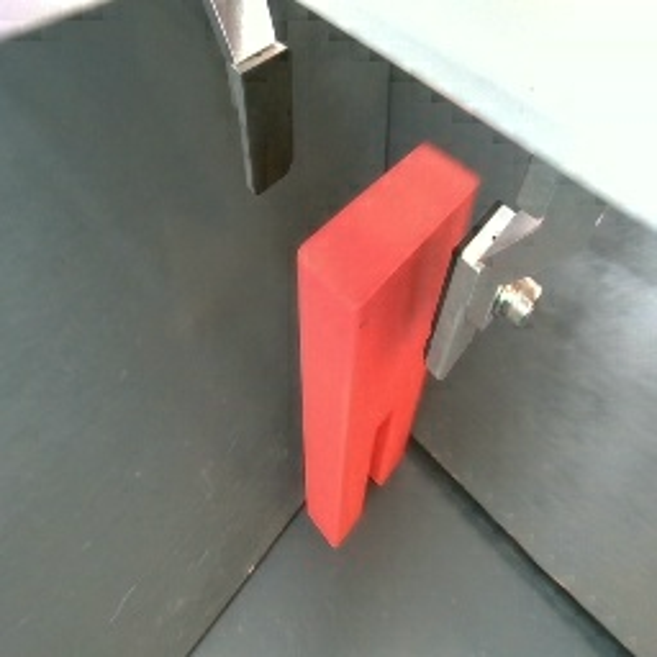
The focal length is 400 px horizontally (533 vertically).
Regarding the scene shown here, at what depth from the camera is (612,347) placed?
199 millimetres

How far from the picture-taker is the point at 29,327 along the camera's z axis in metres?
0.158

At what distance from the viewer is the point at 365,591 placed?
0.213 m

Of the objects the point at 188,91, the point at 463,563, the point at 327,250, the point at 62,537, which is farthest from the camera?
the point at 463,563

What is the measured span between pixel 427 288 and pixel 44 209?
15.2 cm

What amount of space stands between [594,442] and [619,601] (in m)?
0.057

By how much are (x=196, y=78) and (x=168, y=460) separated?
0.138 m

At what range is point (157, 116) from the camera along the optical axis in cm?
18.4

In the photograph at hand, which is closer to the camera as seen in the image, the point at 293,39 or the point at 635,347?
the point at 635,347

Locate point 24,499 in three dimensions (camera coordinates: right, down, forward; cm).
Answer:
(-11.7, 5.0, 15.7)

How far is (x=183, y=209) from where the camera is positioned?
0.628ft

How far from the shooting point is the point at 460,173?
0.137m

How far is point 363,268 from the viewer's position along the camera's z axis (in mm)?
115

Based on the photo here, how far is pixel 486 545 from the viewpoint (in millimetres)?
225

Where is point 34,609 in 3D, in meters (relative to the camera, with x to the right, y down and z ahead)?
(-0.114, 0.083, 0.158)

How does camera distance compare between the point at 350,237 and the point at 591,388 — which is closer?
the point at 350,237

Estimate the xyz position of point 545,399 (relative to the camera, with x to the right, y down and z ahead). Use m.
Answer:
(0.119, 0.027, 0.212)

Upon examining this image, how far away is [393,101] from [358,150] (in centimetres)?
4.2

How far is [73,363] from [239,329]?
0.075 metres

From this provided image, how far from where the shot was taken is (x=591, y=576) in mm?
199

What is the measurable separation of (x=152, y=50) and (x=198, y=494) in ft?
0.517

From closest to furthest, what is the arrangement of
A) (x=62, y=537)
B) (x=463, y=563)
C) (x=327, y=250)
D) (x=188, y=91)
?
(x=327, y=250)
(x=62, y=537)
(x=188, y=91)
(x=463, y=563)
